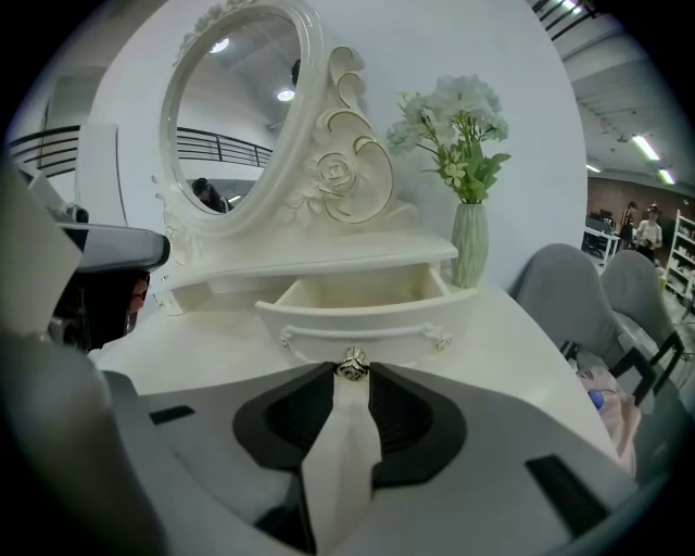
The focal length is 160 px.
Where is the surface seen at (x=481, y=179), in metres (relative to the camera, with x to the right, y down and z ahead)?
(0.153, -0.117, 0.143)

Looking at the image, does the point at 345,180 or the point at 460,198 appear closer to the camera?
the point at 460,198

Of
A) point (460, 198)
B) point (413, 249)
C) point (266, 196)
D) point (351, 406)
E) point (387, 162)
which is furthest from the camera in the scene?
point (266, 196)

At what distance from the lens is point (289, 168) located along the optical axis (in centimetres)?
22.4

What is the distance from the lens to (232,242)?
31.0 centimetres

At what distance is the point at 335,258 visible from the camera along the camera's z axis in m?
0.156

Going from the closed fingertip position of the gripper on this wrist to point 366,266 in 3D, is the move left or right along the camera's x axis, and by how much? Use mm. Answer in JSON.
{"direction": "right", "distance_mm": 22}

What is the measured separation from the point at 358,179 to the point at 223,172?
12.996ft

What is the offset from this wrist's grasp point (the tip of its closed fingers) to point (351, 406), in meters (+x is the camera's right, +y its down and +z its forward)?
(0.008, 0.048, 0.006)

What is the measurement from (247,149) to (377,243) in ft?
14.001

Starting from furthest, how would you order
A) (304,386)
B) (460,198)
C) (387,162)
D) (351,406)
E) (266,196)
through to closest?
(266,196) → (387,162) → (460,198) → (351,406) → (304,386)

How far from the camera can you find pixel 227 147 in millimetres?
2442

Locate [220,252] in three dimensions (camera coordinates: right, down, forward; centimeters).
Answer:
(-30.6, -6.6, 32.9)

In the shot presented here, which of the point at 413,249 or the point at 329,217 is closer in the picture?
the point at 413,249

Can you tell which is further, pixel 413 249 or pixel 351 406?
pixel 413 249

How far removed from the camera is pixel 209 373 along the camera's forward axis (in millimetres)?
159

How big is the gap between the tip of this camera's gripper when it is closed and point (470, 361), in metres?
0.128

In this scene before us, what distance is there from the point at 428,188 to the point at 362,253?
16.2cm

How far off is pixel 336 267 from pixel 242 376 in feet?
0.545

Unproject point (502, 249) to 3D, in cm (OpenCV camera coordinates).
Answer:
(29.2, -6.0, 24.7)

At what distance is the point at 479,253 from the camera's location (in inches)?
7.63

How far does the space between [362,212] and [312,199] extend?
0.085m

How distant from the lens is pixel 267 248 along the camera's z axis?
1.004ft

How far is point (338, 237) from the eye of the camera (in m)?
0.267

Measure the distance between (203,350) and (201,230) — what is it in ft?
0.925

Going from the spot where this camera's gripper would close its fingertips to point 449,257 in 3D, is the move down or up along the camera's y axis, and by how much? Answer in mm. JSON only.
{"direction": "up", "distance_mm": 74}

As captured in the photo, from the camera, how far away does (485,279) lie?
253mm
